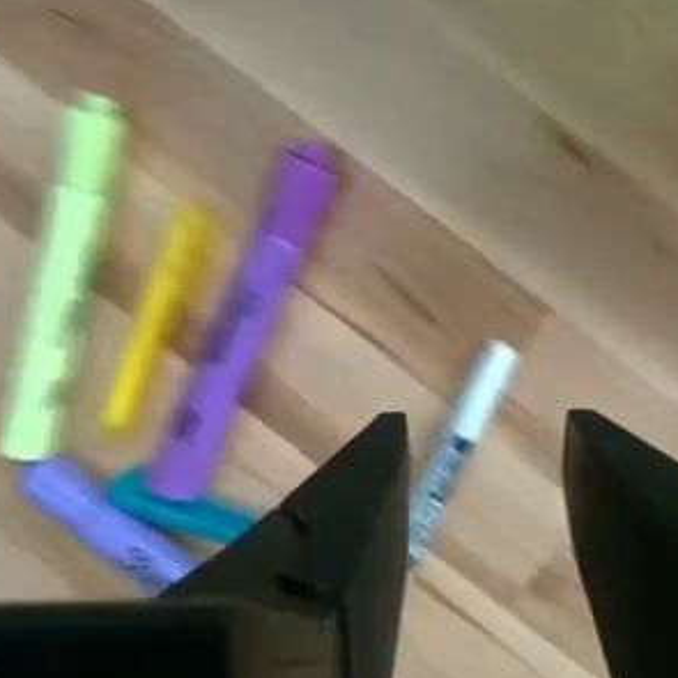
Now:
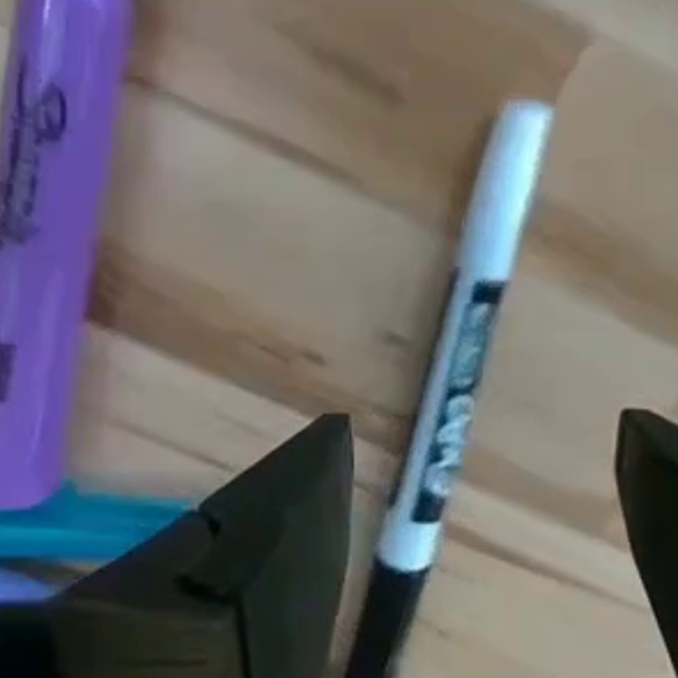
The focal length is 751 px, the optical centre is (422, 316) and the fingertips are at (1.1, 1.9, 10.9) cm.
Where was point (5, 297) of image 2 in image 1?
[202, 388]
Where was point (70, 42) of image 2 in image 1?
[266, 270]
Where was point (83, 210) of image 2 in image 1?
[252, 346]
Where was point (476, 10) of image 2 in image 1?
[488, 285]
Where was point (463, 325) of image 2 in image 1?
[444, 459]
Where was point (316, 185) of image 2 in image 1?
[381, 360]
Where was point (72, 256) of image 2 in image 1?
[239, 369]
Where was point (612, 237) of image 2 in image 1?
[547, 429]
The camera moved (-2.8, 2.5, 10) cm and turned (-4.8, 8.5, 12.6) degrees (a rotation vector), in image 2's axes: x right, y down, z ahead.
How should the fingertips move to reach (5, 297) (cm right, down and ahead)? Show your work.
In image 1: (202, 388)
Lens distortion: small
With the camera's turn undone = (202, 388) rotated by (4.8, -8.5, -12.6) degrees = (93, 388)
Shift in y = 388 − 297 = 91 px
Pixels from centre = 388 − 316 = 72 px
Depth = (focal length × move down − pixels from centre × move ahead) ÷ shift = (751 × 2.5 − 72 × 10) ÷ 91 = (1877.5 − 720) ÷ 91 = 1157.5 ÷ 91 = 12.7 cm
Right of the camera = (x − centre x) × depth ÷ focal length = (5 − 422) × 12.7 ÷ 751 = -7.1 cm
Down from the camera = (y − centre y) × depth ÷ focal length = (297 − 316) × 12.7 ÷ 751 = -0.3 cm
From the fingertips = (right, down, depth) − fingertips = (-7.1, -0.3, 12.7) − (1.1, 1.9, 10.9) = (-8.2, -2.2, 1.8) cm
Would the fingertips close on that exact spot? no
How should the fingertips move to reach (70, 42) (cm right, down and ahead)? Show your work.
In image 1: (266, 270)
Lens distortion: small
With the camera's turn undone = (266, 270) rotated by (4.8, -8.5, -12.6) degrees = (131, 253)
Shift in y = 253 − 42 = 211 px
Pixels from centre = 253 − 316 = -63 px
Depth = (focal length × move down − pixels from centre × move ahead) ÷ shift = (751 × 2.5 − (-63) × 10) ÷ 211 = (1877.5 − (-630)) ÷ 211 = 2507.5 ÷ 211 = 11.9 cm
Right of the camera = (x − centre x) × depth ÷ focal length = (70 − 422) × 11.9 ÷ 751 = -5.6 cm
Down from the camera = (y − centre y) × depth ÷ focal length = (42 − 316) × 11.9 ÷ 751 = -4.3 cm
From the fingertips = (right, down, depth) − fingertips = (-5.6, -4.3, 11.9) − (1.1, 1.9, 10.9) = (-6.7, -6.2, 1.0) cm
Would the fingertips close on that exact spot? no
